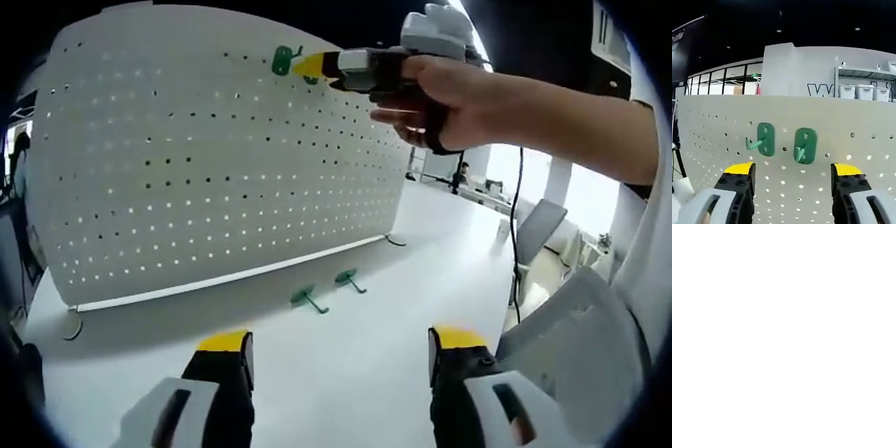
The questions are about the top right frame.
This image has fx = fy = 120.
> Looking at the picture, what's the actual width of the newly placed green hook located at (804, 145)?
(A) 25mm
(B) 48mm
A
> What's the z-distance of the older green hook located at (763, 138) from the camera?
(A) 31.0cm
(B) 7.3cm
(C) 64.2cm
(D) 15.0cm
D
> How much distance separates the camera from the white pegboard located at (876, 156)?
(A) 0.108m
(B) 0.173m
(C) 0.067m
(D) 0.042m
A
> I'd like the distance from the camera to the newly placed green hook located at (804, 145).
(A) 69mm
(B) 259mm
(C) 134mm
C
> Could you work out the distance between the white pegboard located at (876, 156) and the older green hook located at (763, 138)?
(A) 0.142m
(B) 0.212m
A
